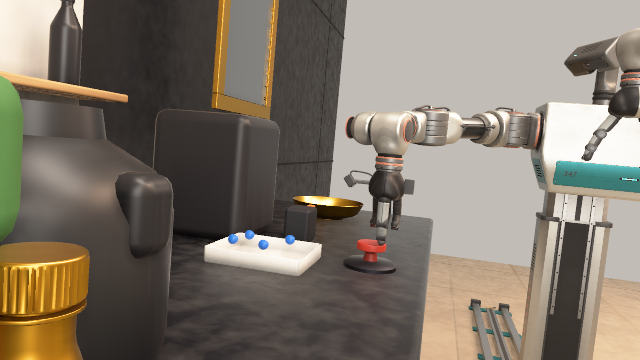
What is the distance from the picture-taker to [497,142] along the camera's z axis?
1.445 m

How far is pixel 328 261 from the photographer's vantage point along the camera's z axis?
108.0 centimetres

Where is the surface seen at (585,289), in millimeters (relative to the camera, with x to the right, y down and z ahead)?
(902, 372, 1606)

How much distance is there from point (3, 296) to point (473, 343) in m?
3.053

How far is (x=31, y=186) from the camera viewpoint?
0.363m

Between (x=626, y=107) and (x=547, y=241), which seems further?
(x=547, y=241)

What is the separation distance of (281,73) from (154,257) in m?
2.887

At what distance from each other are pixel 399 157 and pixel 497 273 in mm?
4119

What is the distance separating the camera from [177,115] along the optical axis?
116.8 cm

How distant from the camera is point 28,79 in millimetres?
990

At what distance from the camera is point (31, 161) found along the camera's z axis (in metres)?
0.379

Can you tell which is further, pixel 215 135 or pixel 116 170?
pixel 215 135

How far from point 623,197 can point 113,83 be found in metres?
1.664

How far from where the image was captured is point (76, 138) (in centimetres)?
42.9

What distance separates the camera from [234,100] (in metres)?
1.675

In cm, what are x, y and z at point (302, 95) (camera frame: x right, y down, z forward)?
(-13.8, -66.8, 373.8)

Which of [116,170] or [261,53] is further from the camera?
[261,53]

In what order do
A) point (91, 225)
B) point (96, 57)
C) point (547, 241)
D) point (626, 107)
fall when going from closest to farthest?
1. point (91, 225)
2. point (626, 107)
3. point (96, 57)
4. point (547, 241)

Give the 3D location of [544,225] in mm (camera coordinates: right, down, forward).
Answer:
(778, 158, 1638)

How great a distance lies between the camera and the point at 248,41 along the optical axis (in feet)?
5.758

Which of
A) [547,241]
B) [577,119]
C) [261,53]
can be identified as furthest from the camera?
[261,53]

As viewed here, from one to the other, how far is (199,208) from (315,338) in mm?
610

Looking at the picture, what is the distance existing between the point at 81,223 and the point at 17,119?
0.198 metres
